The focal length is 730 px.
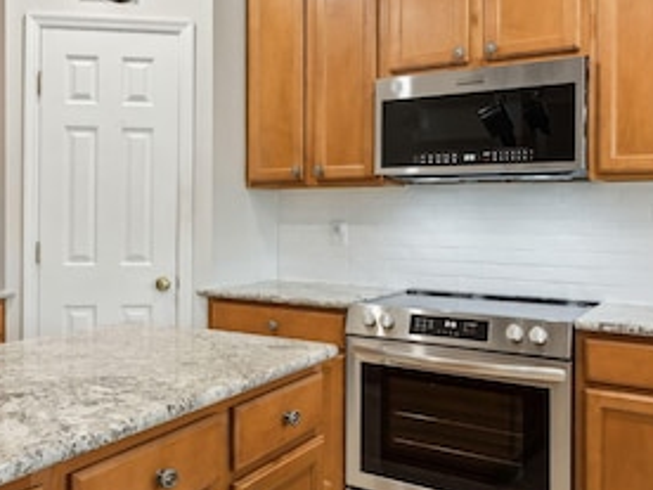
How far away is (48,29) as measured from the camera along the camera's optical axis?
3.01 metres

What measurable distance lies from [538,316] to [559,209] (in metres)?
0.67

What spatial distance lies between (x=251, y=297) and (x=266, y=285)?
15.4 inches

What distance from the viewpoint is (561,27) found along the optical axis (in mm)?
2906

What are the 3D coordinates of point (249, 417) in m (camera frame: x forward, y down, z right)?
(1.60, 0.37, -0.17)

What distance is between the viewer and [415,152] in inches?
123

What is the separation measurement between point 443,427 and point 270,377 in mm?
1424

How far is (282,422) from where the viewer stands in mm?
1726

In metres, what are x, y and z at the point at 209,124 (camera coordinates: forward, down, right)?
(3.31, -0.56, -0.55)

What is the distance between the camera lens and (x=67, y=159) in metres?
3.07

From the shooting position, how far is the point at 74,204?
3.09m

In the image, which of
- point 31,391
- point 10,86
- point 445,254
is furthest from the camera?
point 445,254

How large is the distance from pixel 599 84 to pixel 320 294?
4.49 feet

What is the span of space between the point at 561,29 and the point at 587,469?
1572mm

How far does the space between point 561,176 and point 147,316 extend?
1.80 m

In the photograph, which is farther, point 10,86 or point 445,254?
point 445,254

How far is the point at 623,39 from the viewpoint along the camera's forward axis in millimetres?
2825

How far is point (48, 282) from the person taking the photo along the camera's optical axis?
3.05 m

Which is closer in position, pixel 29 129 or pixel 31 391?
pixel 31 391

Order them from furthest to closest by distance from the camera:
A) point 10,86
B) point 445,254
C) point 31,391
1. point 445,254
2. point 10,86
3. point 31,391

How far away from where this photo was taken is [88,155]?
3.11 meters

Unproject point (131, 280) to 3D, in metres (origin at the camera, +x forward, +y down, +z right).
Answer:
(3.20, 0.16, -0.89)
